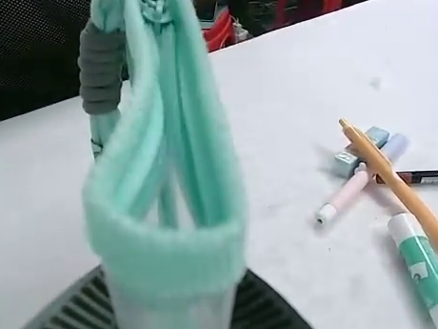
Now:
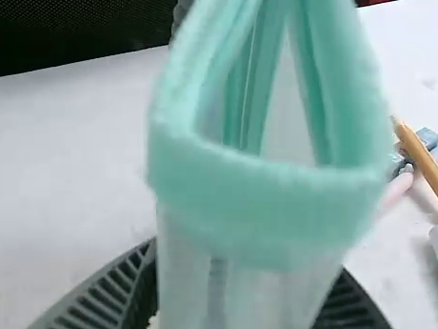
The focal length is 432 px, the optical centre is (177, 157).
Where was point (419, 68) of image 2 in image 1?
[365, 70]
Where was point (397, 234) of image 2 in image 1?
[359, 229]
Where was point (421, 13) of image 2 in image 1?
[362, 19]
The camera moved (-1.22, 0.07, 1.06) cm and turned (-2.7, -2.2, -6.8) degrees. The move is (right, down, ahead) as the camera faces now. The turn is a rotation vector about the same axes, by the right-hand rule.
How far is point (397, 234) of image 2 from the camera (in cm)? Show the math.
Match in image 1: (359, 229)
Lens distortion: small
With the camera's turn undone = (359, 229) rotated by (2.7, 2.2, 6.8) degrees = (369, 231)
Parallax in x = 369 - 397 = -28 px
Pixels from centre = 369 - 177 = 192 px
Depth = (focal length * move right - pixels from centre * move ahead) / parallax = (432 * (-1.22) - 192 * 1.06) / (-28) = (-527.04 - 203.52) / (-28) = -730.56 / (-28) = 26.1 cm
